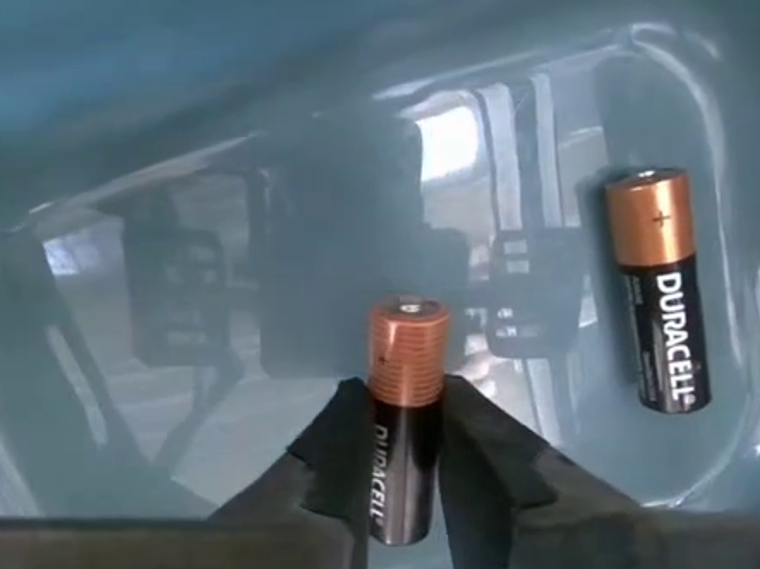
How far from the camera would you say the loose battery @ x=657, y=293 is in centimetres?
10.6 centimeters.

Going by the picture from the wrist, should the gripper shift up or shift down to point at the loose battery @ x=657, y=293?
Up.

how far is the loose battery @ x=657, y=293 off the gripper centerline, left or right in centimetres?
5.0 centimeters to the right.

